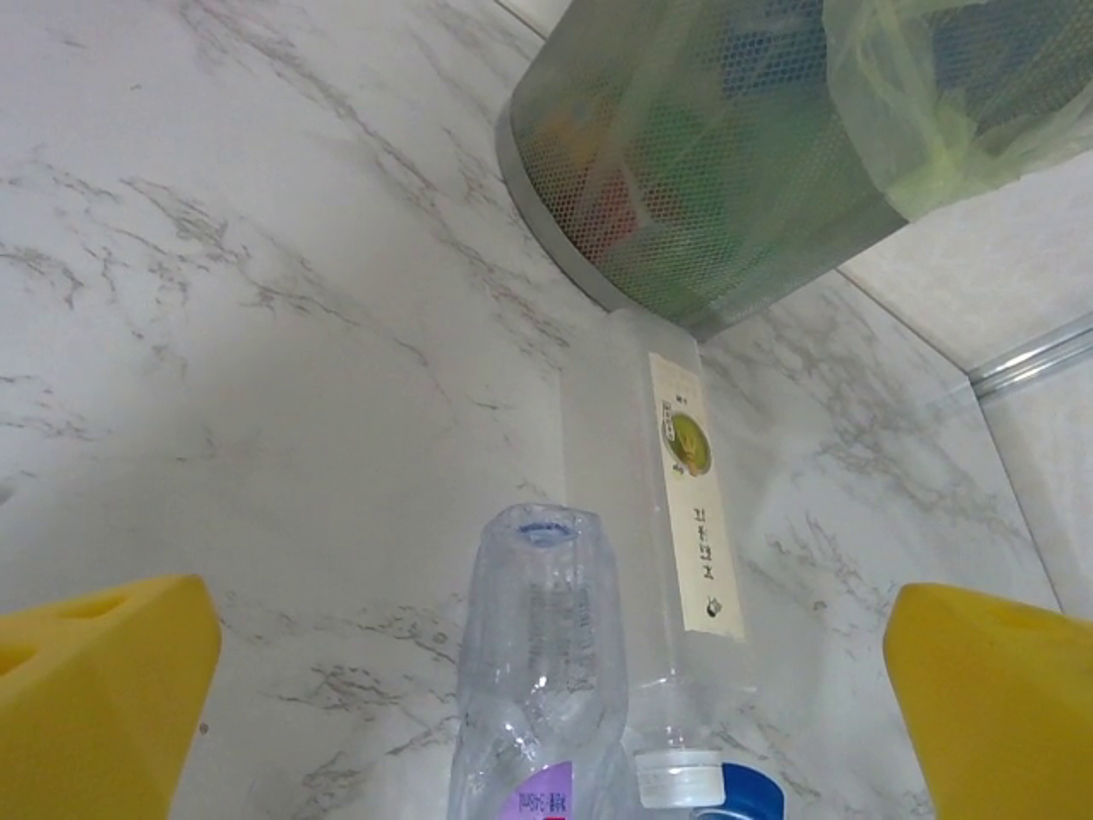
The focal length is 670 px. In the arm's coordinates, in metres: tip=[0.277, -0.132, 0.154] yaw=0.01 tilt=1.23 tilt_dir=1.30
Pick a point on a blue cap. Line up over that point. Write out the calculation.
Blue cap: at (753, 795)
Spot straight below the gripper: (240, 739)
Offset right in the image ≈ 0.175 m
Offset up in the image ≈ -0.005 m
Image right, in the arm's axes = (cos(yaw), sin(yaw)) = (cos(0.01), sin(0.01)) = (1.000, 0.010)
Image up, in the arm's axes = (-sin(yaw), cos(yaw)) = (-0.010, 1.000)
Move = offset right · image right + offset up · image up = 0.175 · (1.000, 0.010) + (-0.005) · (-0.010, 1.000) = (0.175, -0.003) m
New position = tip + move = (0.277, -0.132) + (0.175, -0.003) = (0.452, -0.135) m
Length of the move = √(0.175² + (-0.003)²) = 0.175 m
Lined up to begin with (within 0.02 m)? 0.175 ≥ 0.02, so no
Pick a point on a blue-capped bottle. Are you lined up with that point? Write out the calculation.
Blue-capped bottle: at (540, 696)
Spot straight below the gripper: (240, 739)
Offset right in the image ≈ 0.084 m
Offset up in the image ≈ 0.019 m
Image right, in the arm's axes = (cos(yaw), sin(yaw)) = (cos(0.01), sin(0.01)) = (1.000, 0.010)
Image up, in the arm's axes = (-sin(yaw), cos(yaw)) = (-0.010, 1.000)
Move = offset right · image right + offset up · image up = 0.084 · (1.000, 0.010) + 0.019 · (-0.010, 1.000) = (0.084, 0.020) m
New position = tip + move = (0.277, -0.132) + (0.084, 0.020) = (0.361, -0.112) m
Length of the move = √(0.084² + 0.020²) = 0.086 m
Lined up (within 0.02 m)? 0.086 ≥ 0.02, so no
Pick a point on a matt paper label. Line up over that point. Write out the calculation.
Matt paper label: at (704, 568)
Spot straight below the gripper: (240, 739)
Offset right in the image ≈ 0.139 m
Offset up in the image ≈ 0.069 m
Image right, in the arm's axes = (cos(yaw), sin(yaw)) = (cos(0.01), sin(0.01)) = (1.000, 0.010)
Image up, in the arm's axes = (-sin(yaw), cos(yaw)) = (-0.010, 1.000)
Move = offset right · image right + offset up · image up = 0.139 · (1.000, 0.010) + 0.069 · (-0.010, 1.000) = (0.138, 0.070) m
New position = tip + move = (0.277, -0.132) + (0.138, 0.070) = (0.415, -0.062) m
Length of the move = √(0.138² + 0.070²) = 0.155 m
Lined up to begin with (within 0.02 m)? 0.155 ≥ 0.02, so no
